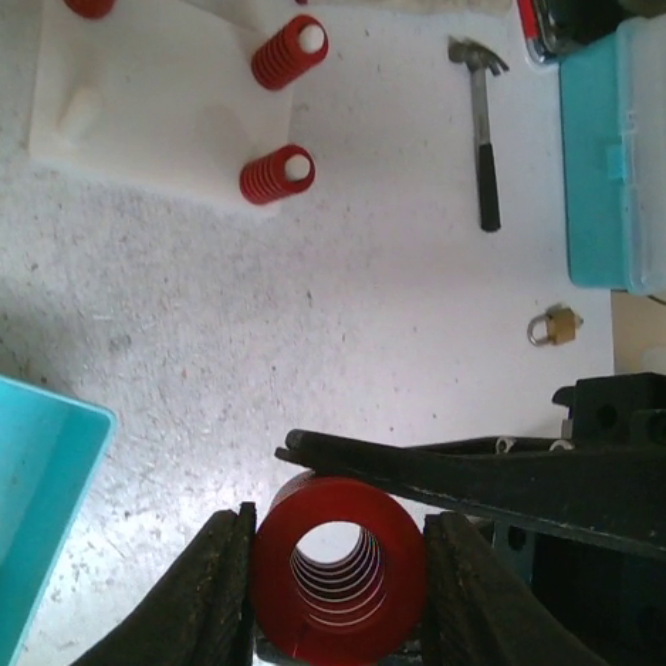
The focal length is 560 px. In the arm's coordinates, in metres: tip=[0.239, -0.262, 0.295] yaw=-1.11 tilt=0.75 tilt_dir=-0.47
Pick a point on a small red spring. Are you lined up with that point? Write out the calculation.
Small red spring: at (298, 46)
Spot straight below the gripper: (345, 542)
Error right in the image ≈ 0.125 m, after correcting for the viewing angle (in raw pixels, the point is left of the landing spot)
Error up in the image ≈ 0.211 m
Image right, in the arm's axes = (cos(yaw), sin(yaw)) = (cos(-1.11), sin(-1.11)) = (0.445, -0.896)
Image up, in the arm's axes = (-sin(yaw), cos(yaw)) = (0.896, 0.445)
Move = error right * image right + error up * image up = 0.125 * (0.445, -0.896) + 0.211 * (0.896, 0.445) = (0.245, -0.018) m
New position = tip + move = (0.239, -0.262) + (0.245, -0.018) = (0.484, -0.280) m
Distance to move = sqrt(0.245^2 + (-0.018)^2) = 0.246 m
Lined up (within 0.02 m)? 0.246 >= 0.02, so no
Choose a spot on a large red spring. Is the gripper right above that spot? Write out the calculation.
Large red spring: at (337, 617)
Spot straight below the gripper: (345, 542)
Error right in the image ≈ -0.001 m
Error up in the image ≈ -0.014 m
Image right, in the arm's axes = (cos(yaw), sin(yaw)) = (cos(-1.11), sin(-1.11)) = (0.445, -0.896)
Image up, in the arm's axes = (-sin(yaw), cos(yaw)) = (0.896, 0.445)
Move = error right * image right + error up * image up = -0.001 * (0.445, -0.896) + (-0.014) * (0.896, 0.445) = (-0.013, -0.005) m
New position = tip + move = (0.239, -0.262) + (-0.013, -0.005) = (0.226, -0.267) m
Distance to move = sqrt((-0.013)^2 + (-0.005)^2) = 0.014 m
Lined up (within 0.02 m)? 0.014 < 0.02, so yes
